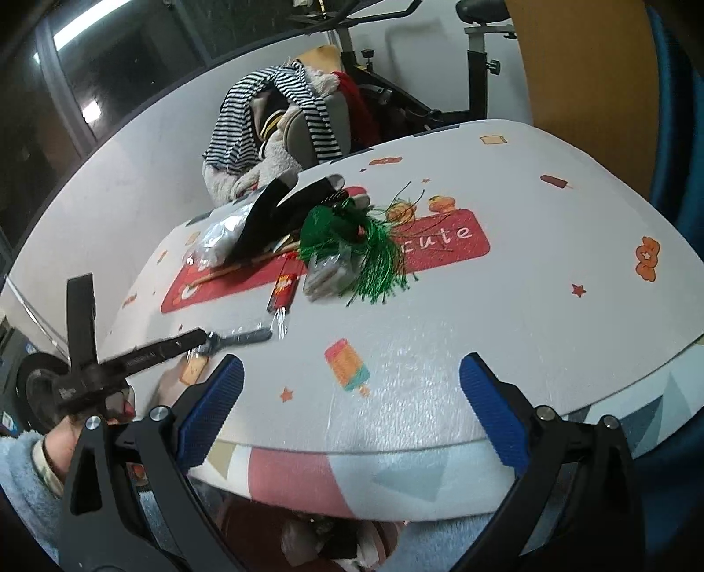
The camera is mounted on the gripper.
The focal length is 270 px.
- nearer the camera? pixel (284, 94) or the green tasselled pouch
(Use unknown if it's out of view.)
- the green tasselled pouch
- What's the distance to pixel (543, 210) from the camera position, in cm? No need to be exact.
- 22 centimeters
- Any exercise bike in view? Return a boolean.
- true
